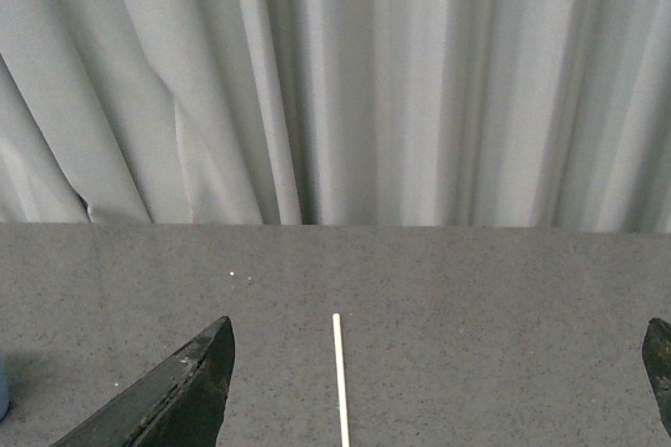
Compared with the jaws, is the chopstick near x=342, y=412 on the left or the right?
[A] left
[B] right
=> A
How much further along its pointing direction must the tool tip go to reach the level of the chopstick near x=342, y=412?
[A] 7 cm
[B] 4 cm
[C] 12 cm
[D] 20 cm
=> D
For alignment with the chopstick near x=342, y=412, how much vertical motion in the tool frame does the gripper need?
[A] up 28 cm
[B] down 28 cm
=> B
